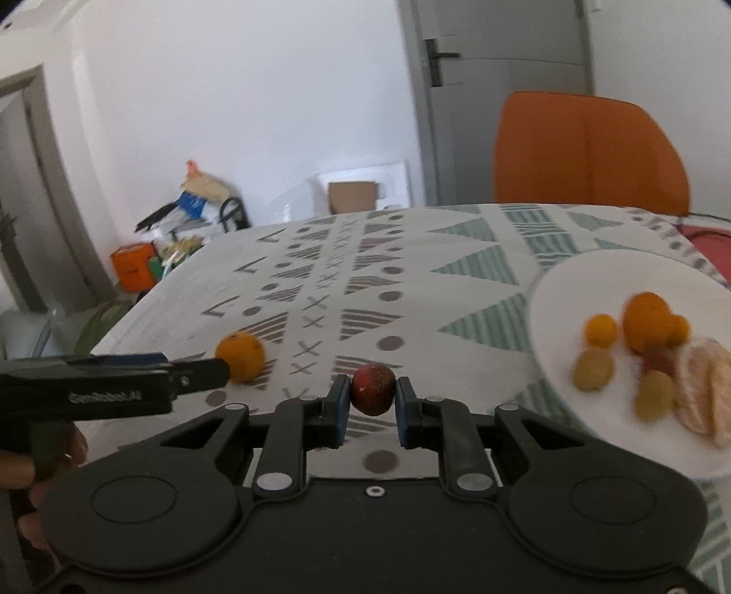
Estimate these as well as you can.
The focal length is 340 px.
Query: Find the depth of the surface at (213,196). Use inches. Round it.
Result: roughly 63 in
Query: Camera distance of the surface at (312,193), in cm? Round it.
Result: roughly 154 cm
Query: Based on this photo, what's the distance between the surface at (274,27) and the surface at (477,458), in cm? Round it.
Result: roughly 184 cm
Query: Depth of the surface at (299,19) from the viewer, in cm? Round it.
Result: roughly 116 cm
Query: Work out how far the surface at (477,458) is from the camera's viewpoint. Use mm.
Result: roughly 64 mm
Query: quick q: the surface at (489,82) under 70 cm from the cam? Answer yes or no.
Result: no
